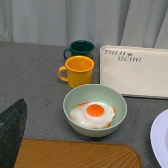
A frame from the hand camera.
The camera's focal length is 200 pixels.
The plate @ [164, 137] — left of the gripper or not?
No.
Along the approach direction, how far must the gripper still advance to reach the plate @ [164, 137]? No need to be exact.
Roughly 8 inches.
